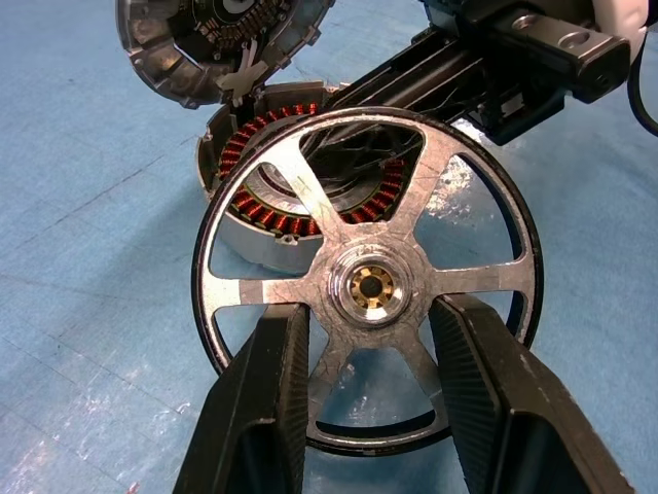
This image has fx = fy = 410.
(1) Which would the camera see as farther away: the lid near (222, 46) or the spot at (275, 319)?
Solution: When the lid near (222, 46) and the spot at (275, 319) are compared by camera distance, the farther is the lid near (222, 46).
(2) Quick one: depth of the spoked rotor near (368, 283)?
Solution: The distance from the camera to the spoked rotor near (368, 283) is 3.5 inches.
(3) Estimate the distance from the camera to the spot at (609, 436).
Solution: The camera sees the spot at (609, 436) at a depth of 5.2 inches.
